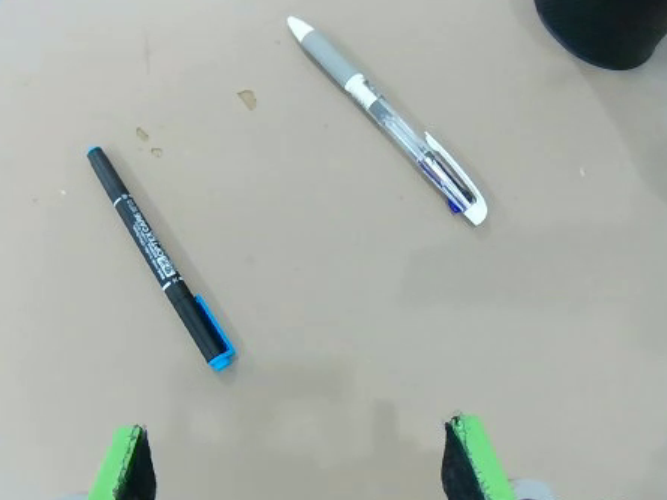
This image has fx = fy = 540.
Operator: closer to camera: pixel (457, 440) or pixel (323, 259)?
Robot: Pixel (457, 440).
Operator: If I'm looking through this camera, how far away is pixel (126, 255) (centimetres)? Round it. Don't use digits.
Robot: Twenty-six centimetres.
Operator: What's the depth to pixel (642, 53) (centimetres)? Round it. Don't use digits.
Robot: Twenty-five centimetres.
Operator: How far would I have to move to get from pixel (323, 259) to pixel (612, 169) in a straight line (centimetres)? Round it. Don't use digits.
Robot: Sixteen centimetres.
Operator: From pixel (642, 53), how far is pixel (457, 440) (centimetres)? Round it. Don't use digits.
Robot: Twenty-four centimetres.
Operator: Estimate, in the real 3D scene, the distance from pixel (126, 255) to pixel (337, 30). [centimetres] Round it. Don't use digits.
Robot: Sixteen centimetres.
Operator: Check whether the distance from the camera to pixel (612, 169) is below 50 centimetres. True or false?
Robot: True.
